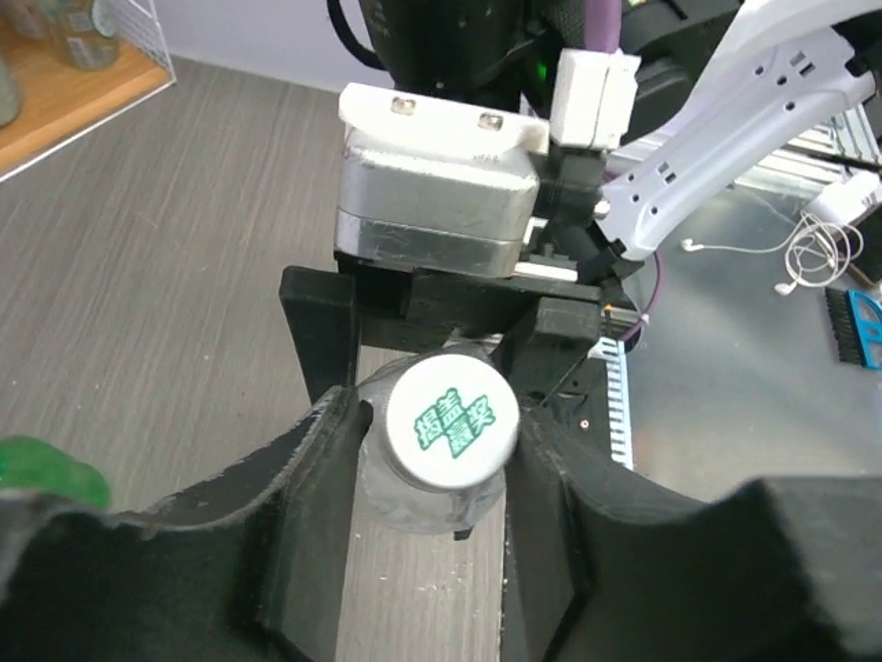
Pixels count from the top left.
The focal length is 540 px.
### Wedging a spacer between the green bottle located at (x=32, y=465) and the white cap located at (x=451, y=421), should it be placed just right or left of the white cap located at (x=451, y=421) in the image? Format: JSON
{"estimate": "left"}

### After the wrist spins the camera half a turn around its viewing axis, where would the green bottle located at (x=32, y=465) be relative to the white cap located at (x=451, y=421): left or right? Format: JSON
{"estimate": "right"}

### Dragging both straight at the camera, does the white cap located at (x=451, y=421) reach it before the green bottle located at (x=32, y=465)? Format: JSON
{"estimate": "yes"}

